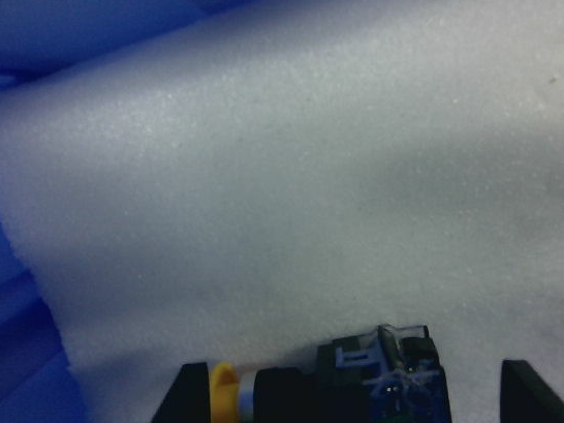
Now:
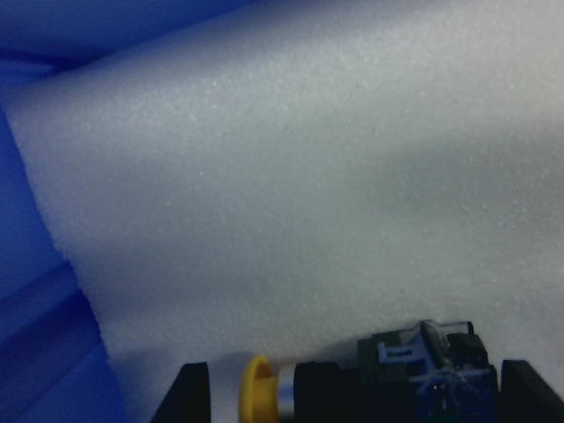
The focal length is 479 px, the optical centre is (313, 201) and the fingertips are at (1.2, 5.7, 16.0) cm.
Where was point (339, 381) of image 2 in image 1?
[299, 385]
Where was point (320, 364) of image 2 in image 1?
[282, 370]
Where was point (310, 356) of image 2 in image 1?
[268, 362]
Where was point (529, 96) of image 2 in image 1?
[472, 110]
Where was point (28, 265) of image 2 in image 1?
out of view
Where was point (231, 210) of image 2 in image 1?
[188, 220]
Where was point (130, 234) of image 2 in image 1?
[89, 243]
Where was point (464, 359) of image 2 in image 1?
[417, 361]
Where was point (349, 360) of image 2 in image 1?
[306, 365]
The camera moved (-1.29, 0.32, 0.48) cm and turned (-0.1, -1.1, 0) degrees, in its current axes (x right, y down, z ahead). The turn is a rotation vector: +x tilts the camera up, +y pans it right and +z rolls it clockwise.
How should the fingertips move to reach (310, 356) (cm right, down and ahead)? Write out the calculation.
Same point in image 1: (268, 362)
Lens distortion: small
Corrected for the turn = (268, 362) rotated by (0.1, 1.1, 0) degrees = (277, 361)
Parallax in x = 277 - 310 = -33 px
Pixels from centre = 277 - 313 = -36 px
Depth = (focal length * move right - pixels from centre * move ahead) / parallax = (479 * (-1.29) - (-36) * 0.48) / (-33) = (-617.91 - (-17.28)) / (-33) = -600.63 / (-33) = 18.2 cm
Right of the camera = (x - centre x) * depth / focal length = (310 - 313) * 18.2 / 479 = -0.1 cm
Down from the camera = (y - centre y) * depth / focal length = (356 - 201) * 18.2 / 479 = 5.9 cm
Offset = (right, down, depth) - fingertips = (-0.1, 5.9, 18.2) - (1.2, 5.7, 16.0) = (-1.3, 0.2, 2.2) cm
Between the fingers? no
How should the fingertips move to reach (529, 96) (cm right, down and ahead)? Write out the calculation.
Same point in image 1: (472, 110)
Lens distortion: small
Corrected for the turn = (472, 110) rotated by (0.1, 1.1, 0) degrees = (482, 109)
Parallax in x = 482 - 529 = -47 px
Pixels from centre = 482 - 313 = 169 px
Depth = (focal length * move right - pixels from centre * move ahead) / parallax = (479 * (-1.29) - 169 * 0.48) / (-47) = (-617.91 - 81.12) / (-47) = -699.03 / (-47) = 14.9 cm
Right of the camera = (x - centre x) * depth / focal length = (529 - 313) * 14.9 / 479 = 6.7 cm
Down from the camera = (y - centre y) * depth / focal length = (96 - 201) * 14.9 / 479 = -3.3 cm
Offset = (right, down, depth) - fingertips = (6.7, -3.3, 14.9) - (1.2, 5.7, 16.0) = (5.5, -9.0, -1.1) cm
Between the fingers? no
